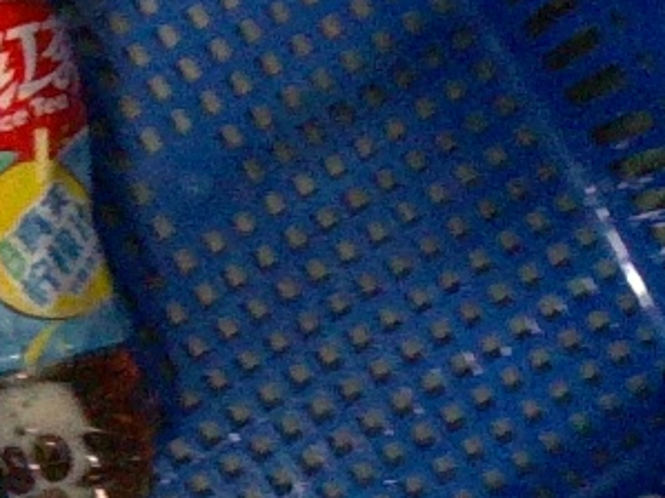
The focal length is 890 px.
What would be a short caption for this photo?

Iced tea bottle in a blue plastic basket

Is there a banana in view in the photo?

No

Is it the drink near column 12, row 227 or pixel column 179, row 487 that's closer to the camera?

The drink near column 12, row 227.

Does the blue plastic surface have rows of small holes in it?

Yes

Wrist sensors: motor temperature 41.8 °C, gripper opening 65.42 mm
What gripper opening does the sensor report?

65.42 mm

